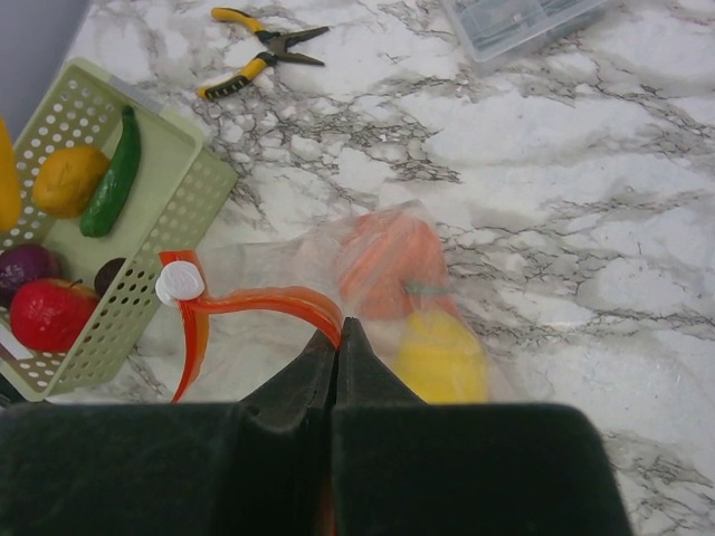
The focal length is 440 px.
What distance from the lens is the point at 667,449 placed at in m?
0.334

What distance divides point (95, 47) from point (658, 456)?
2.487 ft

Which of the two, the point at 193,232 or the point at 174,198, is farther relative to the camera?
the point at 193,232

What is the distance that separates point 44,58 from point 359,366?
2.407 feet

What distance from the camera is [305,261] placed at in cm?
42.9

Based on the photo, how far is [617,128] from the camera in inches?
15.03

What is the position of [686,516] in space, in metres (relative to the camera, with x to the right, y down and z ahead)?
(0.244, 0.184, 0.324)

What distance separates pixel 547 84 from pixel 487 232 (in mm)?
151

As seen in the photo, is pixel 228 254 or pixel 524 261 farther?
pixel 228 254

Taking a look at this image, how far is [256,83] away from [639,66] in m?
0.381

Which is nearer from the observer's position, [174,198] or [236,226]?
[174,198]

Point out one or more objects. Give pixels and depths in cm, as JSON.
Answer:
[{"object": "yellow-orange fruit", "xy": [67, 179], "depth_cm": 46.3}, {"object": "green chili", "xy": [112, 173], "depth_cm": 48.3}, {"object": "basket", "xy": [168, 212], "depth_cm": 40.2}]

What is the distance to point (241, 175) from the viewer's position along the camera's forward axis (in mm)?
474

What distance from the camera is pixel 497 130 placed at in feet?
1.344

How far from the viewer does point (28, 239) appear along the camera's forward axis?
0.510 metres

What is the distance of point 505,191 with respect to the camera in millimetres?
398

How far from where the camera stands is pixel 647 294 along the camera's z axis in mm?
355

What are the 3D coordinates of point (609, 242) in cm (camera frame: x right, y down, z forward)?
(21.1, -2.3, 36.9)
